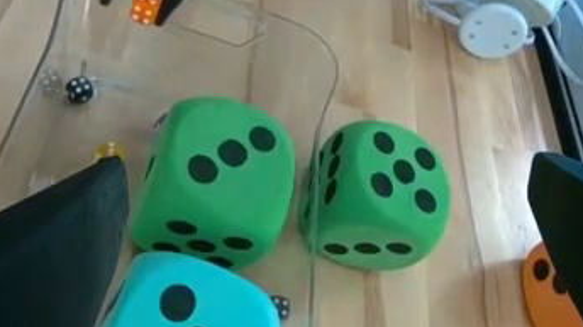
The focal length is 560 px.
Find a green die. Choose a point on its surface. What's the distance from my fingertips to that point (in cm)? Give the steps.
Where the fingertips would meet: at (343, 191), depth ≈ 10.9 cm
Green die: at (214, 205), depth ≈ 28.9 cm
Forward = object depth - fingertip depth = 28.9 - 10.9 = 18.0 cm
Right of the fingertips ≈ -5.0 cm
Down from the fingertips ≈ 3.8 cm
Total distance = √(forward² + right² + down²) = √(18.0² + (-5.0)² + 3.8²) = 19.1 cm
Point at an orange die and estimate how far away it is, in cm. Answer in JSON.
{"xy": [553, 310], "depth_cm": 41.7}
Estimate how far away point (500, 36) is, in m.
0.58
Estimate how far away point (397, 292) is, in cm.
40.5
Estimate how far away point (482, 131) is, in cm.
54.4
